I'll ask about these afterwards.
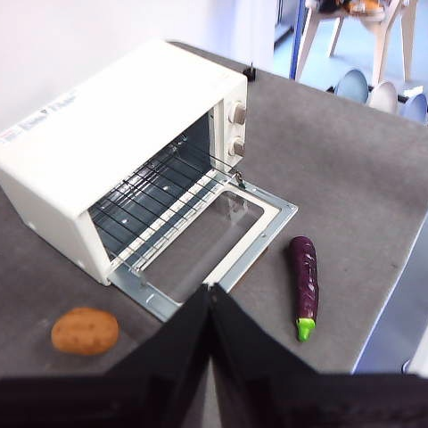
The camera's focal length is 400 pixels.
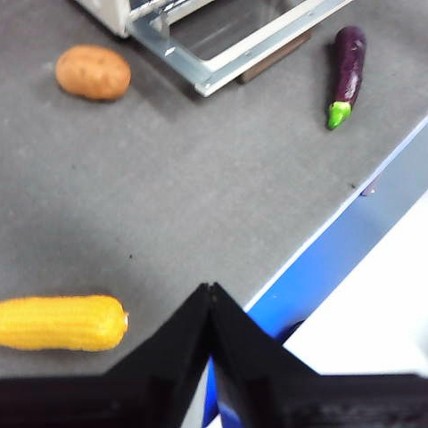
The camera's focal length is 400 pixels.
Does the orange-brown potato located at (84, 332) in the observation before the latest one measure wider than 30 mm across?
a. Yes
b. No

a

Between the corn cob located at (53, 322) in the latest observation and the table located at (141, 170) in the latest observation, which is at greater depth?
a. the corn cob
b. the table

b

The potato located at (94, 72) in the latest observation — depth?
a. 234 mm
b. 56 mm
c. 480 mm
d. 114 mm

c

